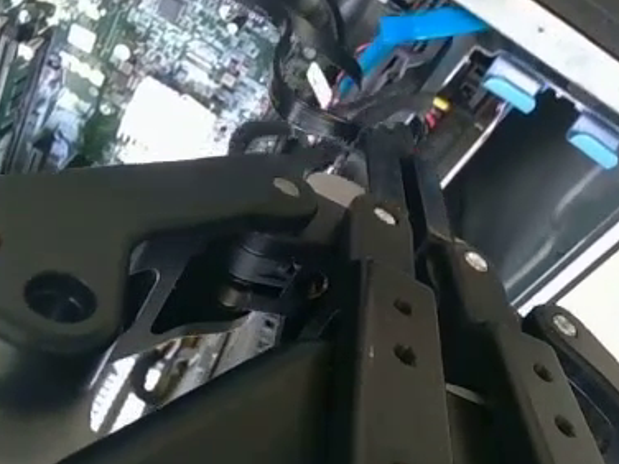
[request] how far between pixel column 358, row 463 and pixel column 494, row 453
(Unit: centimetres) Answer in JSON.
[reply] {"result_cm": 2.8}
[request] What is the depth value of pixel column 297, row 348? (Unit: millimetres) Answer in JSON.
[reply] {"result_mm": 90}
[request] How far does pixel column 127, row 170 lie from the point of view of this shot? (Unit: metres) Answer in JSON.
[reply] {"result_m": 0.097}
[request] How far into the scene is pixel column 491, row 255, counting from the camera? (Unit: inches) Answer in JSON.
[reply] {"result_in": 10.4}
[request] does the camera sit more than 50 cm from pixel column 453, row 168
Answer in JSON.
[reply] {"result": false}
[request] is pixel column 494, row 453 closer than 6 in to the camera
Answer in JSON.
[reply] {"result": true}
